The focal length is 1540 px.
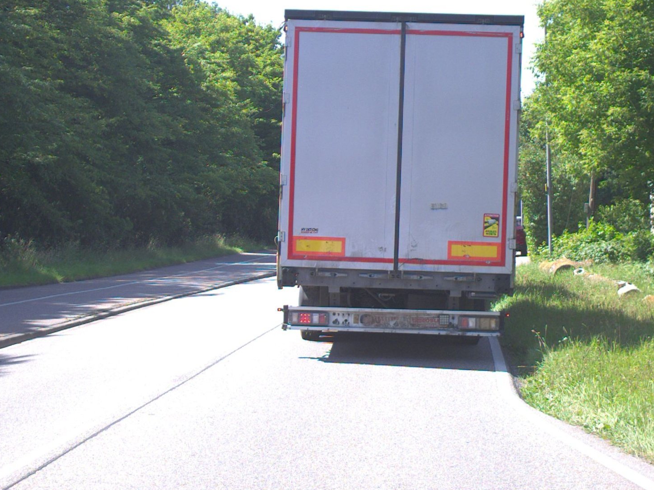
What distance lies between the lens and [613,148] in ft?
112

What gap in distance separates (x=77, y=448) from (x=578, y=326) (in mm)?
10366

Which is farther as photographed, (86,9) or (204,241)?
(204,241)

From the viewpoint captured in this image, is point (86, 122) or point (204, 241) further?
point (204, 241)

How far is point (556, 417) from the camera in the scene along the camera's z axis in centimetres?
1255

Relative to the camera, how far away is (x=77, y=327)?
931 inches

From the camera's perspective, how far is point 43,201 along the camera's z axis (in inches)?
1986

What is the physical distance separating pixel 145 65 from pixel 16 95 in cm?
1705

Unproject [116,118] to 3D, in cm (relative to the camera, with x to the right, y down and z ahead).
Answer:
(-811, -483, 5904)

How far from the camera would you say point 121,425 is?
11.3m

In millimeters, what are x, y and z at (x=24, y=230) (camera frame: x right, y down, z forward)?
(-9809, -460, 49793)

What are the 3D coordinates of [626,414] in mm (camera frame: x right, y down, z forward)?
(2200, 1235, 11313)

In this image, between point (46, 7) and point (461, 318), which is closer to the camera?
point (461, 318)

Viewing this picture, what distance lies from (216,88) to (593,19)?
3120 centimetres

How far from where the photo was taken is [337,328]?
16.3 m

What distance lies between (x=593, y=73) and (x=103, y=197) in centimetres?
2185

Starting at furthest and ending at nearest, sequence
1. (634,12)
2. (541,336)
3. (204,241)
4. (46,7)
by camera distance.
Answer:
(204,241), (46,7), (634,12), (541,336)

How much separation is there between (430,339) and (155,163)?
4766 centimetres

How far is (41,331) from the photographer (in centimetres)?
2210

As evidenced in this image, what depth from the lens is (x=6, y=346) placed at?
2006 centimetres

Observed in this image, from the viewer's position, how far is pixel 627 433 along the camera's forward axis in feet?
35.4

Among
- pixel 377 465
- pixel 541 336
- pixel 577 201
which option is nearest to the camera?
pixel 377 465

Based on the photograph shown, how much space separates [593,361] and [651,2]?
22.2 metres
